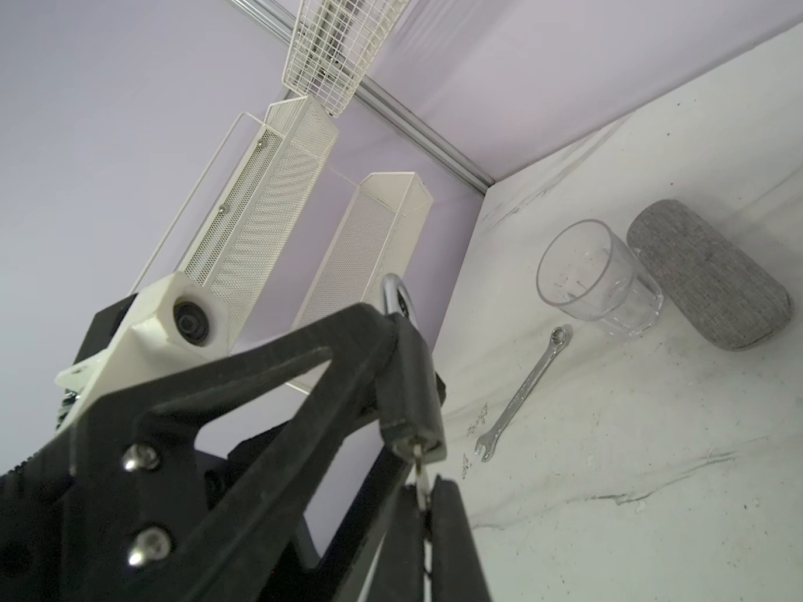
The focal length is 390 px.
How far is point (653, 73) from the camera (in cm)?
50.1
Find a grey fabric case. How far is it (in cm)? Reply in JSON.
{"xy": [731, 299], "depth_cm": 28.3}
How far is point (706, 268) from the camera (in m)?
0.306
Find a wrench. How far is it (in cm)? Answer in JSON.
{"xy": [560, 336], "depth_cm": 45.1}
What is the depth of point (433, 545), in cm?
7.3
